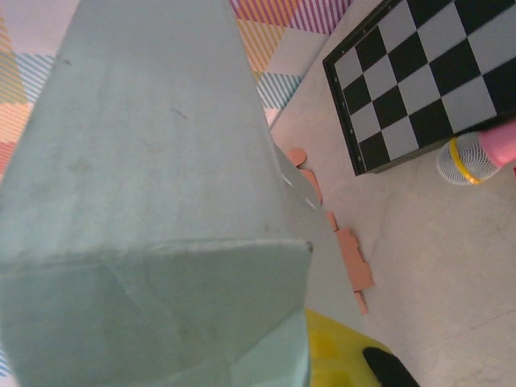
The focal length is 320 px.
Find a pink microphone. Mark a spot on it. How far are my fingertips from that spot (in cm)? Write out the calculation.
Where the fingertips would meet: pixel (259, 314), depth ≈ 9.3 cm
Pink microphone: pixel (473, 156), depth ≈ 29.6 cm
Ahead = object depth - fingertip depth = 29.6 - 9.3 = 20.3 cm
Right of the fingertips ≈ 20.5 cm
Down from the fingertips ≈ -7.1 cm
Distance = sqrt(ahead^2 + right^2 + down^2) = sqrt(20.3^2 + 20.5^2 + (-7.1)^2) = 29.7 cm
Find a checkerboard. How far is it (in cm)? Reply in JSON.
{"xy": [423, 74], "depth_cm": 33.5}
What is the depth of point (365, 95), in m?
0.406
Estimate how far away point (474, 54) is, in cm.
29.1
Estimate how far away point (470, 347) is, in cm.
36.4
